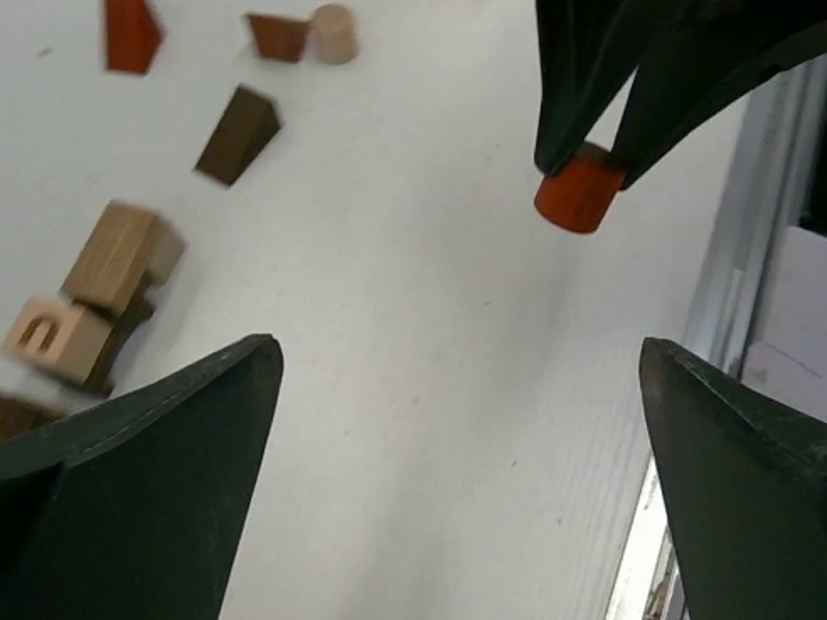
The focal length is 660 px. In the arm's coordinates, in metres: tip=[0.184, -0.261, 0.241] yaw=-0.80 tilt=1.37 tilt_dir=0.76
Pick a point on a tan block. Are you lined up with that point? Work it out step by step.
Tan block: pixel (58, 337)
Spot straight below the gripper: (445, 508)
Gap right in the image: about -0.190 m
Gap up in the image: about 0.067 m
Image right, in the arm's axes = (cos(yaw), sin(yaw)) = (cos(-0.80), sin(-0.80)) = (0.697, -0.717)
Image up, in the arm's axes = (-sin(yaw), cos(yaw)) = (0.717, 0.697)
Move = gap right * image right + gap up * image up = -0.190 * (0.697, -0.717) + 0.067 * (0.717, 0.697) = (-0.084, 0.183) m
Target = tip + move = (0.184, -0.261) + (-0.084, 0.183) = (0.100, -0.078) m
Distance to move = sqrt((-0.084)^2 + 0.183^2) = 0.201 m
Lined up (within 0.02 m)? 0.201 >= 0.02, so no
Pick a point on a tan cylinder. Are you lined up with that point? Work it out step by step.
Tan cylinder: pixel (334, 22)
Spot straight below the gripper: (445, 508)
Gap right in the image: about -0.087 m
Gap up in the image: about 0.313 m
Image right, in the arm's axes = (cos(yaw), sin(yaw)) = (cos(-0.80), sin(-0.80)) = (0.697, -0.717)
Image up, in the arm's axes = (-sin(yaw), cos(yaw)) = (0.717, 0.697)
Move = gap right * image right + gap up * image up = -0.087 * (0.697, -0.717) + 0.313 * (0.717, 0.697) = (0.164, 0.281) m
Target = tip + move = (0.184, -0.261) + (0.164, 0.281) = (0.348, 0.020) m
Distance to move = sqrt(0.164^2 + 0.281^2) = 0.325 m
Lined up (within 0.02 m)? 0.325 >= 0.02, so no
